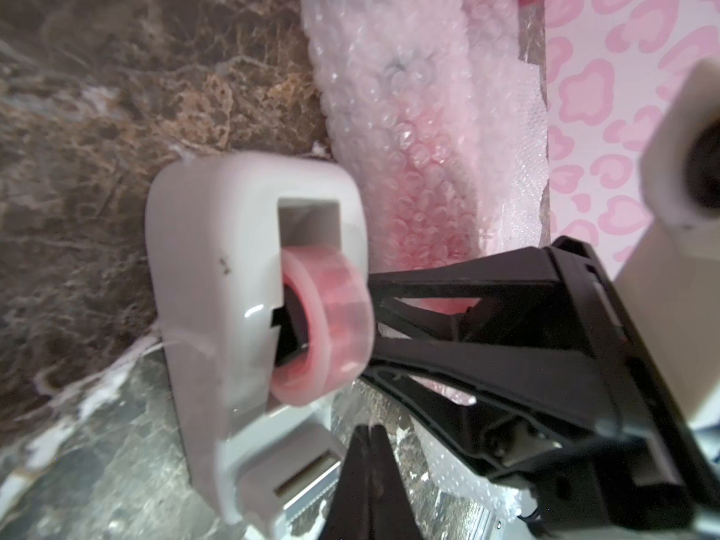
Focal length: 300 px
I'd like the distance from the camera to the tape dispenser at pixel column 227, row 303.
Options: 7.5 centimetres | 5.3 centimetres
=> 7.5 centimetres
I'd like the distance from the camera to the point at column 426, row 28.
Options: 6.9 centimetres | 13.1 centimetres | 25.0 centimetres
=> 13.1 centimetres
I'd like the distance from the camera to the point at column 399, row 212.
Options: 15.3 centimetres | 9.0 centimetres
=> 15.3 centimetres
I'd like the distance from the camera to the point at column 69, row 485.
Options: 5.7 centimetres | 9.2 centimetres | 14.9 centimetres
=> 9.2 centimetres
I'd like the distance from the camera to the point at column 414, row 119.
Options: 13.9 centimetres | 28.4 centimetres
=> 13.9 centimetres
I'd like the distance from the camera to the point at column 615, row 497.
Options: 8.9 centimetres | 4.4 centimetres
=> 8.9 centimetres
